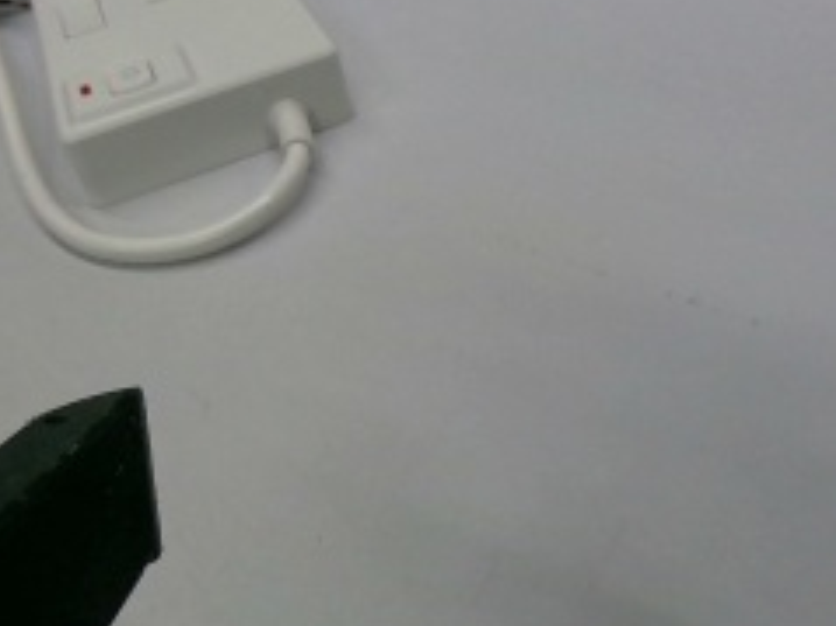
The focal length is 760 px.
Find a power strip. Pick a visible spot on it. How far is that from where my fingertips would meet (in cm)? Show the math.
Where the fingertips would meet: at (492, 407), depth ≈ 11.2 cm
Power strip: at (183, 40), depth ≈ 24.2 cm
Ahead = object depth - fingertip depth = 24.2 - 11.2 = 13.0 cm
Right of the fingertips ≈ -8.8 cm
Down from the fingertips ≈ -11.0 cm
Total distance = √(ahead² + right² + down²) = √(13.0² + (-8.8)² + (-11.0)²) = 19.2 cm
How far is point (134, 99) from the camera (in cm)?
22.0
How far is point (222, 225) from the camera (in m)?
0.209
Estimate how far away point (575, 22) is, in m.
0.271
